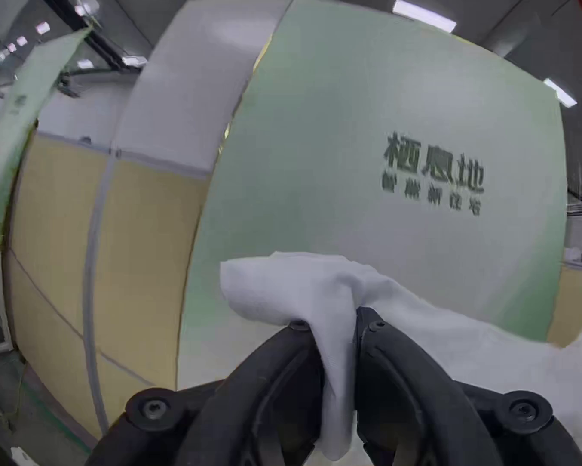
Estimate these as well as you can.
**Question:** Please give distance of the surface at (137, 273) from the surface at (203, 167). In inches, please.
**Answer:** about 14in

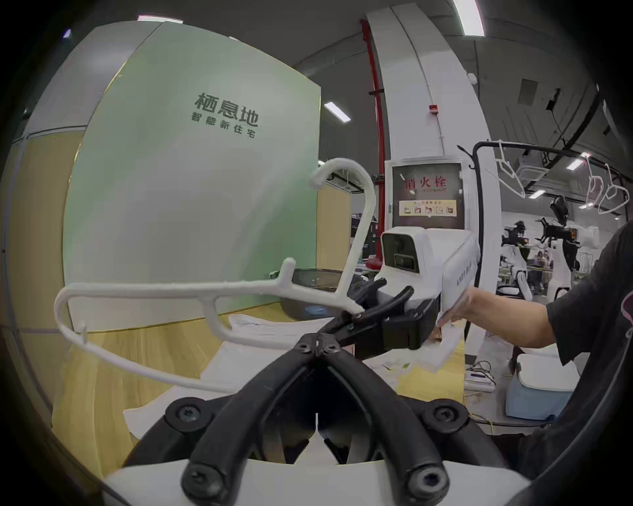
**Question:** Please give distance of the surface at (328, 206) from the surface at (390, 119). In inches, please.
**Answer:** about 54in

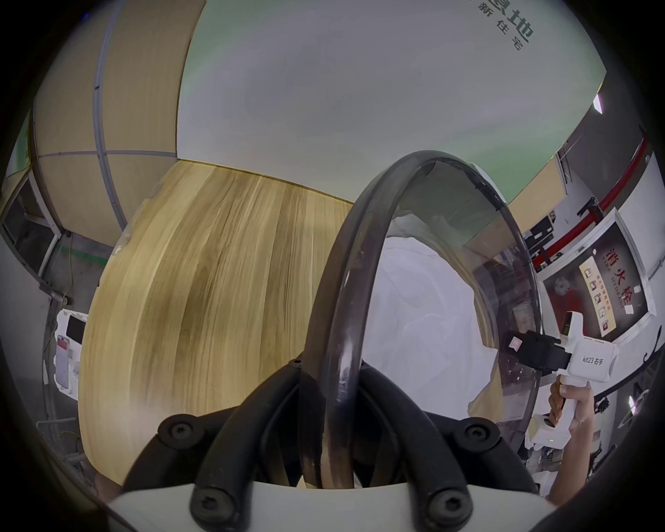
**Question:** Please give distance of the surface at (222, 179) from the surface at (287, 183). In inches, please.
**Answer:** about 7in

